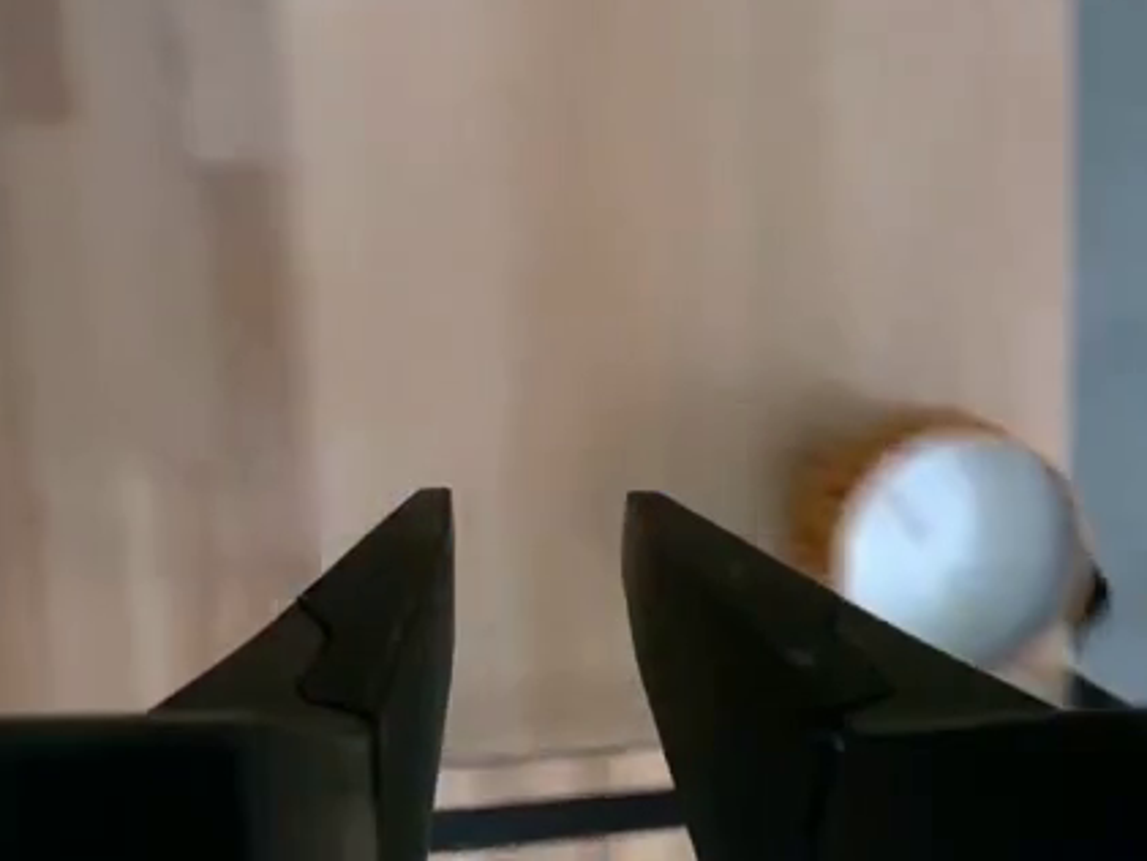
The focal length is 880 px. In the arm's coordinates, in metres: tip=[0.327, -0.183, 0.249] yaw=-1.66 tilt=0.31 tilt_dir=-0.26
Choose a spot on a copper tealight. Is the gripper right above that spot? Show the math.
Copper tealight: pixel (935, 535)
Going straight down, the gripper lands at: (488, 423)
Offset right in the picture ≈ 0.098 m
Offset up in the picture ≈ -0.022 m
Picture right, in the arm's axes = (cos(yaw), sin(yaw)) = (cos(-1.66), sin(-1.66)) = (-0.089, -0.996)
Picture up, in the arm's axes = (-sin(yaw), cos(yaw)) = (0.996, -0.089)
Move = offset right × picture right + offset up × picture up = 0.098 × (-0.089, -0.996) + (-0.022) × (0.996, -0.089) = (-0.031, -0.096) m
Target = tip + move = (0.327, -0.183) + (-0.031, -0.096) = (0.296, -0.279) m
Distance to move = √((-0.031)² + (-0.096)²) = 0.101 m
Lined up (within 0.02 m)? 0.101 ≥ 0.02, so no
